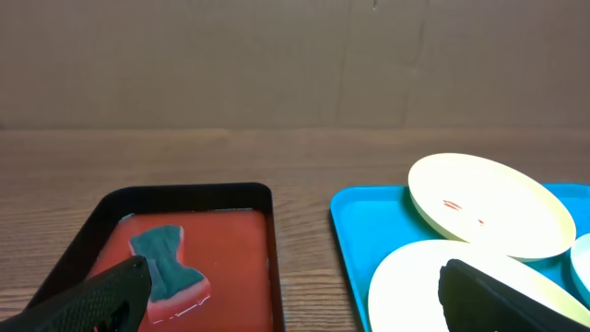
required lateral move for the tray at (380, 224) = right
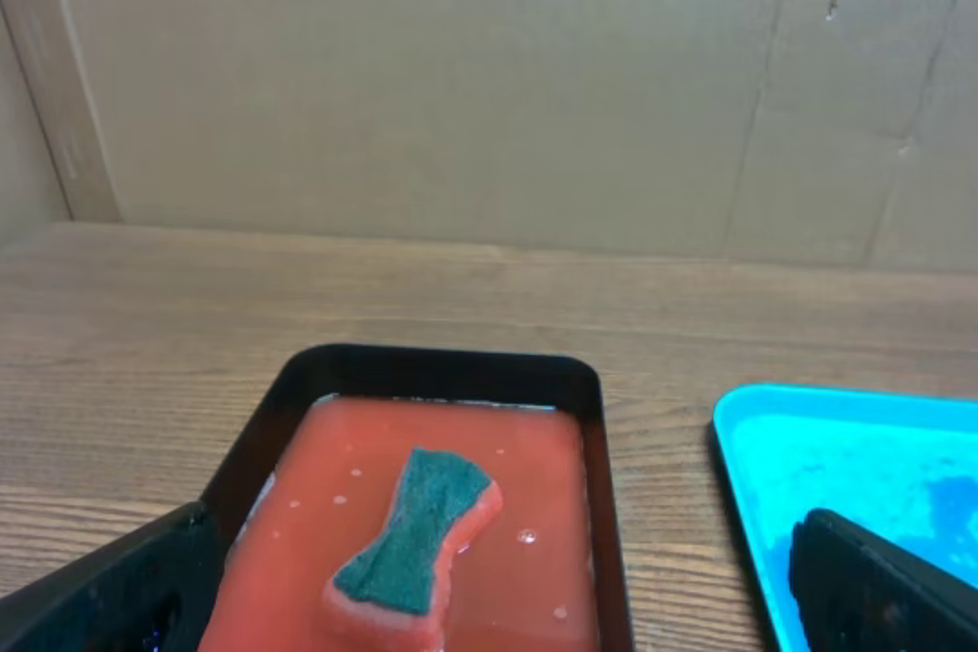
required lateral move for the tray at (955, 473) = right
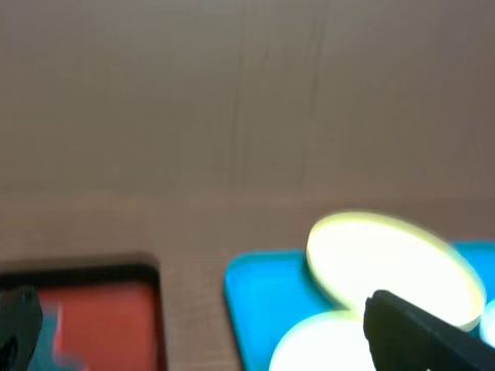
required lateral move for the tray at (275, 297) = right
